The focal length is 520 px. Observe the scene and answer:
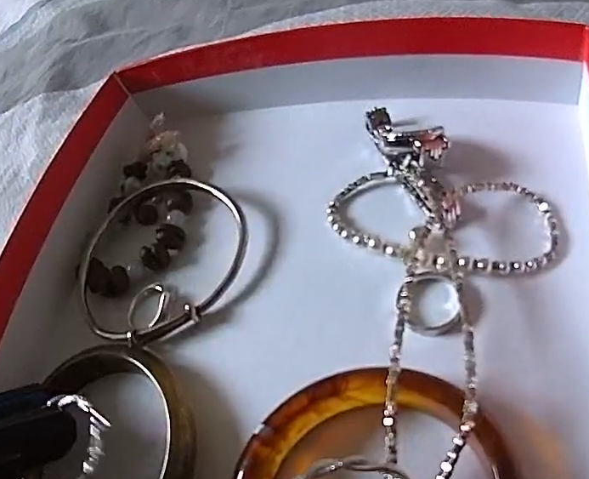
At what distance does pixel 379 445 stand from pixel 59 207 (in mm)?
157

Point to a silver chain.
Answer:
(461, 440)

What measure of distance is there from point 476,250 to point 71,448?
0.148 meters

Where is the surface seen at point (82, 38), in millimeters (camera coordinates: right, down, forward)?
(-166, -165, 368)

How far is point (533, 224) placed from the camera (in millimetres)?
155

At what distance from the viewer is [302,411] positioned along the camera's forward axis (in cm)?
13.0

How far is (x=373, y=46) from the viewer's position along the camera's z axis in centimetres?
19.3

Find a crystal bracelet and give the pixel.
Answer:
(498, 266)

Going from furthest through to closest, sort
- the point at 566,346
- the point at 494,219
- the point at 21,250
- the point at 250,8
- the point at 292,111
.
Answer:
the point at 250,8 > the point at 292,111 > the point at 21,250 > the point at 494,219 > the point at 566,346

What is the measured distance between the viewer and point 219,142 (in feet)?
0.735

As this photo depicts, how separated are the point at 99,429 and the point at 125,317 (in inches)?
1.75

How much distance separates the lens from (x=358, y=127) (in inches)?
8.06

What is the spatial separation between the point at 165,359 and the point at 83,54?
0.275 meters

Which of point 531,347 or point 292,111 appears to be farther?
point 292,111

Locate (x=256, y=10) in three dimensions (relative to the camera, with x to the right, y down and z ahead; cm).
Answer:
(-2.6, -14.2, 29.9)

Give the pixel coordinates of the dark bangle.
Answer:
[180, 466]

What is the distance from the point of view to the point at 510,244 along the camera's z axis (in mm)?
153

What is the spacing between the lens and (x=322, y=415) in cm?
13.0

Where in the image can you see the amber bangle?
[354,398]

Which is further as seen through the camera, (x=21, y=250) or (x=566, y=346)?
(x=21, y=250)

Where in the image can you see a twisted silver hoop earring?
(91,449)

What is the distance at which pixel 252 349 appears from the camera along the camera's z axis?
159mm
